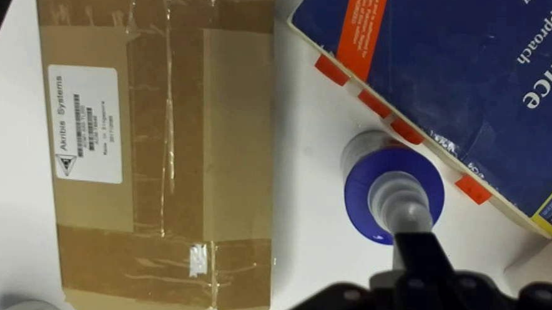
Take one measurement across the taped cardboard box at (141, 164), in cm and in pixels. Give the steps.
Physical size ≈ 15.0 cm
Edges: (52, 164), (272, 164)
Apparent size = 272 - 52 = 220 px
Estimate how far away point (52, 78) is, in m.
0.297
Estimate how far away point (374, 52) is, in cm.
30.5
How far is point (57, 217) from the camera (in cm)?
32.0
